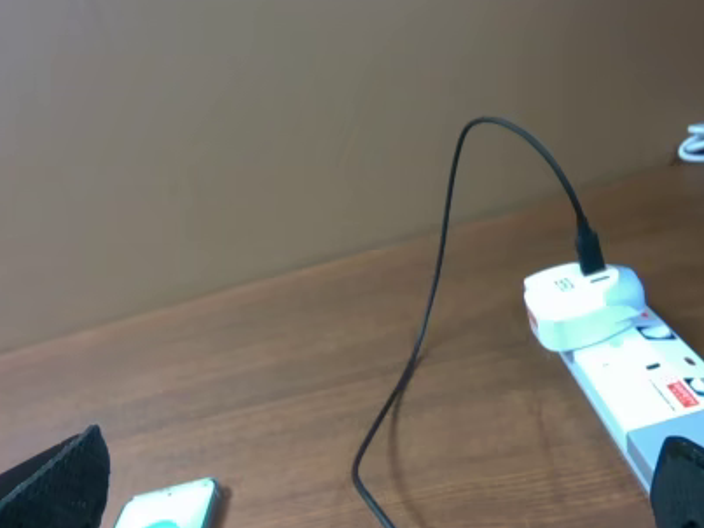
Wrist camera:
Prompt: how much distance between gripper fingers and the phone at (163, 527)
Use inches.
Response: 12.3 inches.

